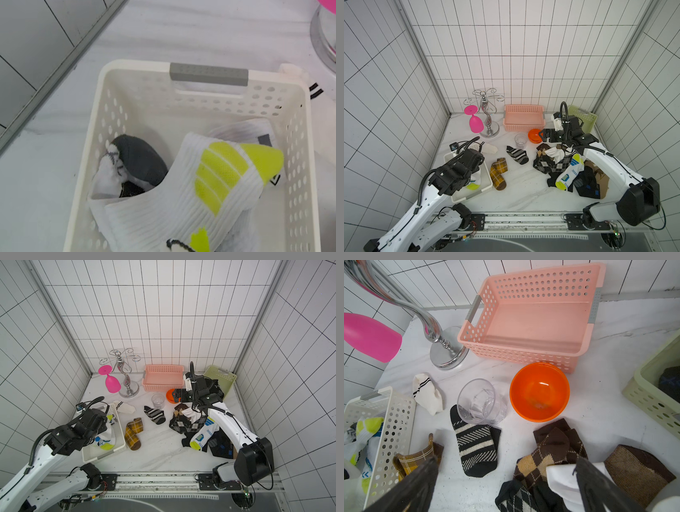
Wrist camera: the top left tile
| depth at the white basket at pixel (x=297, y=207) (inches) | 9.5 |
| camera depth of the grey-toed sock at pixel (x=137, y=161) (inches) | 11.3 |
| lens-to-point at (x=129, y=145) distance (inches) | 11.2 |
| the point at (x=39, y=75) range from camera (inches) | 17.1 |
